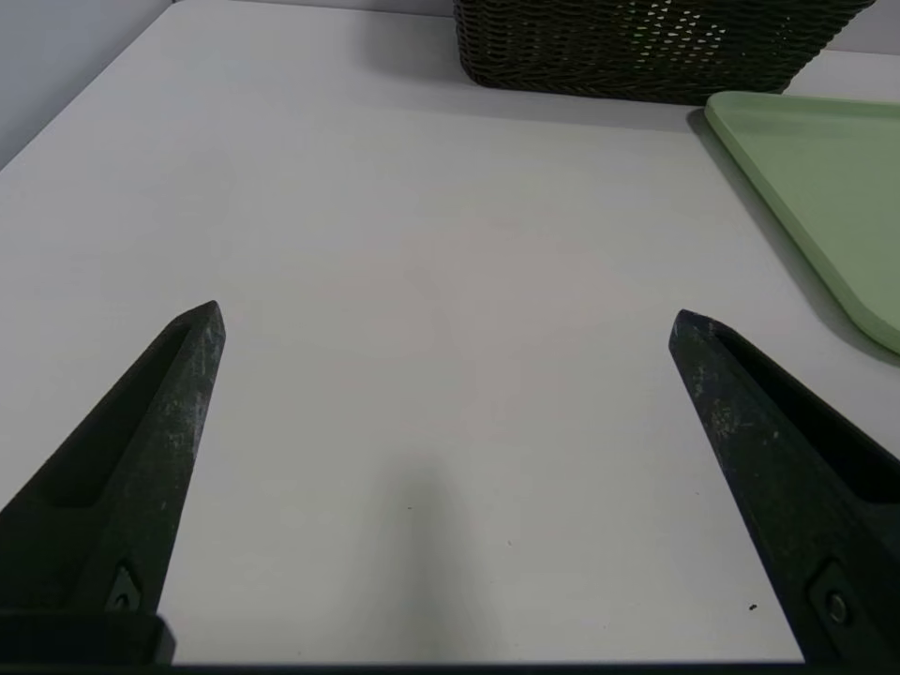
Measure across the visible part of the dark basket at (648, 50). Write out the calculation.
True size ≈ 24.1 cm
Opposite edges: (459, 52), (817, 52)
Apparent size = 817 − 459 = 358 px
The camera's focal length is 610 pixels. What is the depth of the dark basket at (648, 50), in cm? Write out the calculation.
Distance from the camera = focal length × true size ÷ apparent size = 610 × 24.1 ÷ 358 = 41.1 cm
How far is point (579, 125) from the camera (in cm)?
40.8
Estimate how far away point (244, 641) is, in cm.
16.3
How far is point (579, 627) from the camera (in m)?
0.171
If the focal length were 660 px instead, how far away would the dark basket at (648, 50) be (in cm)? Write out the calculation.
Distance from the camera = focal length × true size ÷ apparent size = 660 × 24.1 ÷ 358 = 44.4 cm
